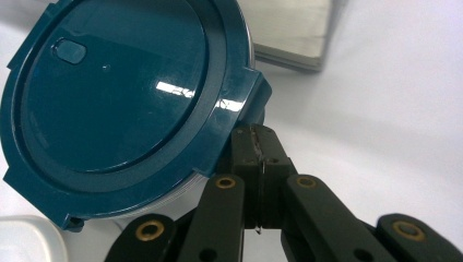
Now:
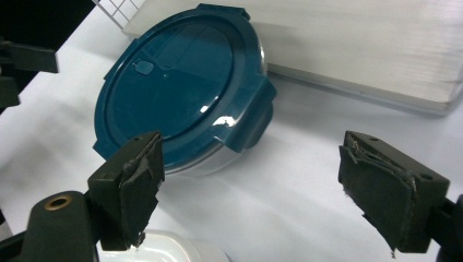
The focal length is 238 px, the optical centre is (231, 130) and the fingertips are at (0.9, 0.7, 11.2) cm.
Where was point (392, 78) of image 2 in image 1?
[275, 33]
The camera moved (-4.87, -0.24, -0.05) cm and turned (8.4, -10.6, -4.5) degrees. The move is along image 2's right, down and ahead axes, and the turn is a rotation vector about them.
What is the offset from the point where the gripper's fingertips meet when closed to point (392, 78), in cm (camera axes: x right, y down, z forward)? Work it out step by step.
Match in image 1: (275, 33)
Lens distortion: small
With the camera's turn undone = (275, 33) rotated by (-8.4, 10.6, 4.5) degrees = (326, 73)
Parallax in x = 326 - 392 = -66 px
Pixels from centre = 326 - 231 = 95 px
Depth = (focal length * move right - pixels from centre * move ahead) / parallax = (238 * (-4.87) - 95 * (-0.05)) / (-66) = (-1159.06 - (-4.75)) / (-66) = -1154.31 / (-66) = 17.5 cm
Right of the camera ≈ 12.0 cm
Down from the camera ≈ -3.9 cm
From the fingertips = (right, down, depth) - fingertips = (12.0, -3.9, 17.5) - (0.9, 0.7, 11.2) = (11.1, -4.6, 6.3) cm
Would closing now pinch that exact spot? no
